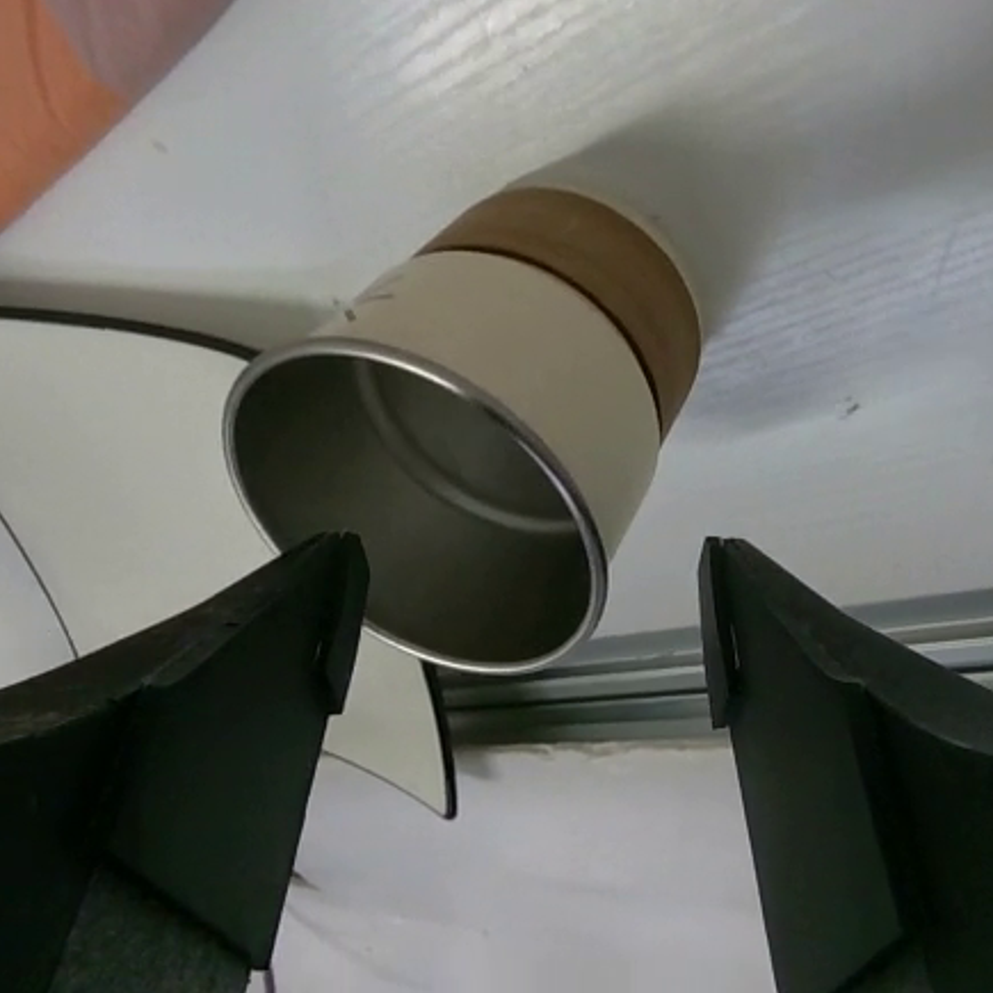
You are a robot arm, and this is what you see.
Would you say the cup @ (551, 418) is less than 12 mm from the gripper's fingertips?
nope

